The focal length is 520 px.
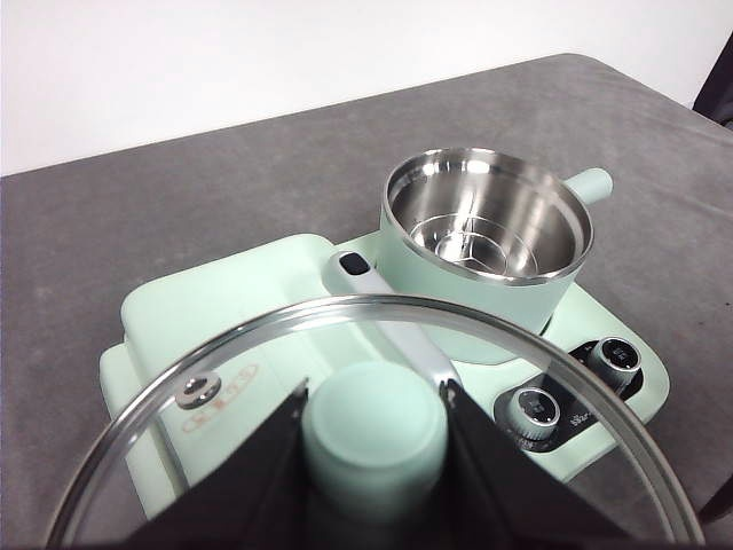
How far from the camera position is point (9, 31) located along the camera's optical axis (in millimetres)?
494

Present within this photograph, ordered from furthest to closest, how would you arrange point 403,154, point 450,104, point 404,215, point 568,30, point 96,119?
point 568,30
point 450,104
point 403,154
point 96,119
point 404,215

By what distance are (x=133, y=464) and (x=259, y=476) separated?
26.1 centimetres

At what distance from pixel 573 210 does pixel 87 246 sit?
1.472 ft

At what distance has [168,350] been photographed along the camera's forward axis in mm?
336

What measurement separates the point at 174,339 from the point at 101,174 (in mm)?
347

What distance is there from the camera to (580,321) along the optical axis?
0.432m

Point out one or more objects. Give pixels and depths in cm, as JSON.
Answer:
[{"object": "flat mint-green griddle", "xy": [246, 288], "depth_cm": 37.9}]

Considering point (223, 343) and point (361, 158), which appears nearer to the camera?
point (223, 343)

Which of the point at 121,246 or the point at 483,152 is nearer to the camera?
the point at 483,152

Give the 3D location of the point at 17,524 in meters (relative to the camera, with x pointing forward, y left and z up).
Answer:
(0.333, 0.230, -0.160)

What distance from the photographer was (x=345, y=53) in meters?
0.722

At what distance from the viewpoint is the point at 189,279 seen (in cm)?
38.0

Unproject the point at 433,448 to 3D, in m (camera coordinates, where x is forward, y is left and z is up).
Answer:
(0.099, -0.011, -0.033)

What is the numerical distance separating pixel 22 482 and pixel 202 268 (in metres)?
0.186

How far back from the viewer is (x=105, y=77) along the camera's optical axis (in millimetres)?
570

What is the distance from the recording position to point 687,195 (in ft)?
2.258

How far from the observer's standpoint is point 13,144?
0.560 metres
